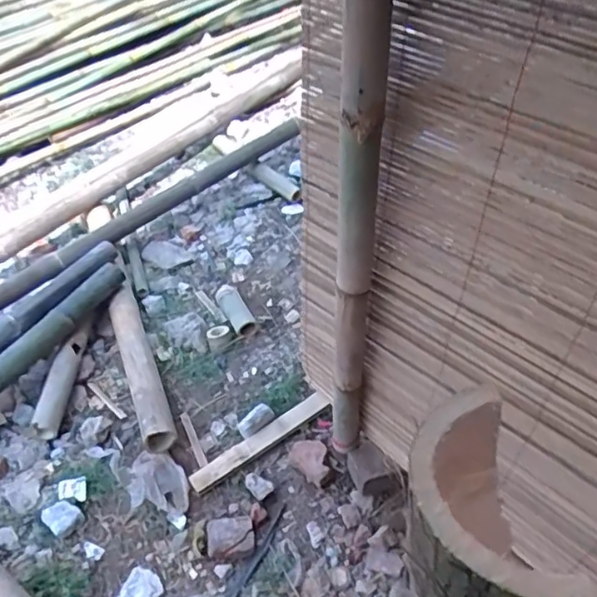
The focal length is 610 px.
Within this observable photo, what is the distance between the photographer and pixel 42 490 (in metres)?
1.562

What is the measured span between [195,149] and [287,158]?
1.387 feet

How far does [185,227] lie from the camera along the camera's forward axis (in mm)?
2316

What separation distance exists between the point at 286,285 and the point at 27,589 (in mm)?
1135

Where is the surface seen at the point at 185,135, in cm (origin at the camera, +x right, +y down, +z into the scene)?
(-49.4, -71.2, 264.8)

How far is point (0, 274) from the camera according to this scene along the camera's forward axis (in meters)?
2.112

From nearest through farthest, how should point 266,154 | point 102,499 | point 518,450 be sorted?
point 518,450, point 102,499, point 266,154

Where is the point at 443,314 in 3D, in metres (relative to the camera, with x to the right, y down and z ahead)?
(0.264, 0.029, 1.113)

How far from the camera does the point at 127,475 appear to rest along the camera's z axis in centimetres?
156.5

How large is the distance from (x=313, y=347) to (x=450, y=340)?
1.317 feet

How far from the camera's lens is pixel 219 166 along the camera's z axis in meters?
2.457

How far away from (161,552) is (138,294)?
87.4cm

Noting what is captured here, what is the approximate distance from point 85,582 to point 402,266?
1.010 m

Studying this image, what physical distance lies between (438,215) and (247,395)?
0.924 metres

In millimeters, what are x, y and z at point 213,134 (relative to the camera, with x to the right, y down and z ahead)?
(-373, -720, 2667)

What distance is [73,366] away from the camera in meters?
1.791

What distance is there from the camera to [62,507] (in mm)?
1481

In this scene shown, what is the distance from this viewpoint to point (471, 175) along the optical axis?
3.008 ft

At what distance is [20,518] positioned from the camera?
1.469 m

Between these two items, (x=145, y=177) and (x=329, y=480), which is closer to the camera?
(x=329, y=480)

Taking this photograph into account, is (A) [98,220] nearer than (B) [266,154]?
Yes

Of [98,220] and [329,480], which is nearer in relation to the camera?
[329,480]

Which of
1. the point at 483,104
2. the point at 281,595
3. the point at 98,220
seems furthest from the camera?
the point at 98,220
